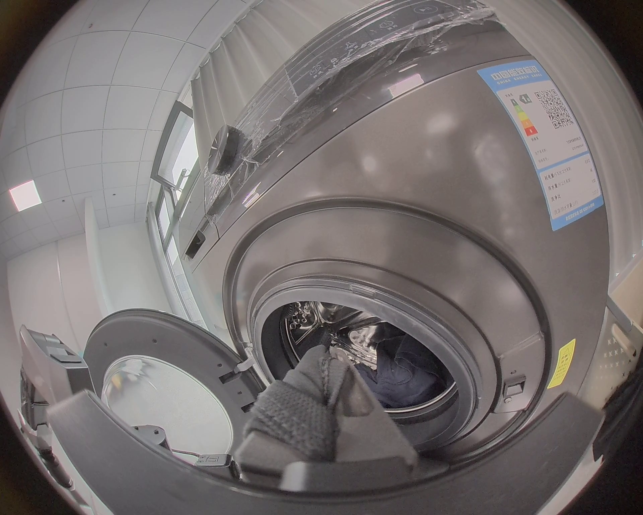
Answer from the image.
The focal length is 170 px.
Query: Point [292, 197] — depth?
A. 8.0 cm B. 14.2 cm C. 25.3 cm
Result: B.
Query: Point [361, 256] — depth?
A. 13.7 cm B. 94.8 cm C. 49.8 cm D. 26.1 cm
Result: A.
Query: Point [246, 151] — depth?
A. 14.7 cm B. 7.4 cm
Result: A.
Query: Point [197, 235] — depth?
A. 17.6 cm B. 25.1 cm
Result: B.
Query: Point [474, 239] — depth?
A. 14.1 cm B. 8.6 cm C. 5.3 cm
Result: B.
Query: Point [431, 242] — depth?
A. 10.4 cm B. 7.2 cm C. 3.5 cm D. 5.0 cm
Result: A.
